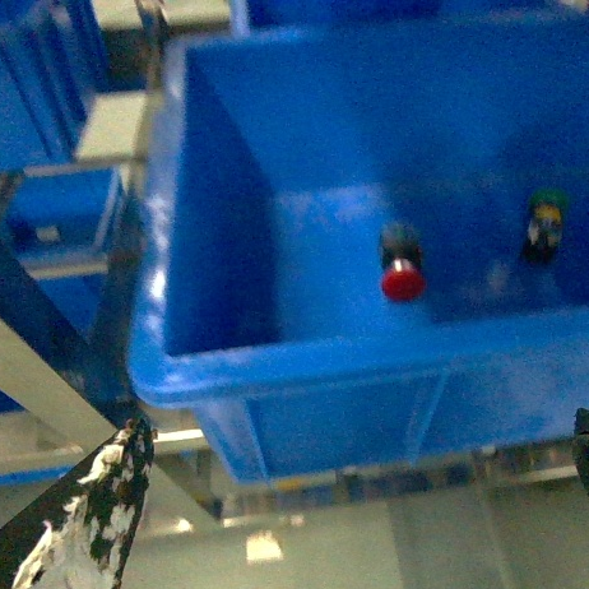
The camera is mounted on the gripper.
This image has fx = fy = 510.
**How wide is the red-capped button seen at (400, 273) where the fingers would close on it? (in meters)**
~0.038 meters.

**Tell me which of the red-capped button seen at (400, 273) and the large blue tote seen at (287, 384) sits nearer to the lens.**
The large blue tote.

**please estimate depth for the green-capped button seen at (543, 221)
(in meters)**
~0.484 meters.

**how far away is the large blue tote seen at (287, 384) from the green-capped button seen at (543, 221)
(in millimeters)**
~361 millimeters.

